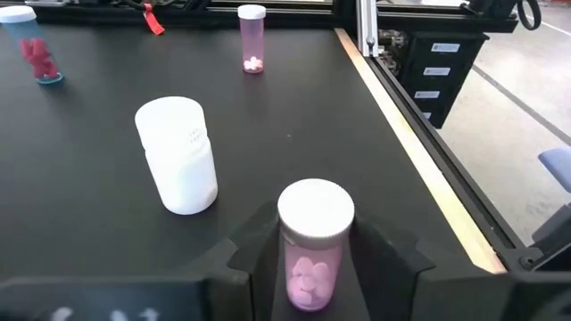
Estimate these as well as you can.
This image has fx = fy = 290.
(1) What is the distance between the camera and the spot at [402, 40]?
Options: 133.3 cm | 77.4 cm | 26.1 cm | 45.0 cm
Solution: 45.0 cm
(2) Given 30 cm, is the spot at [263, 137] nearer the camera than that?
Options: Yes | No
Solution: Yes
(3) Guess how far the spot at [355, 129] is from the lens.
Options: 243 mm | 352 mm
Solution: 243 mm
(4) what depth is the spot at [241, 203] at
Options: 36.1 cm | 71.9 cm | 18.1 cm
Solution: 18.1 cm
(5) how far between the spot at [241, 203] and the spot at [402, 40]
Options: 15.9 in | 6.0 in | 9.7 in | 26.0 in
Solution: 15.9 in
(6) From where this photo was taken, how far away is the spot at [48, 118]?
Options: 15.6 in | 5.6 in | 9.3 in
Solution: 9.3 in
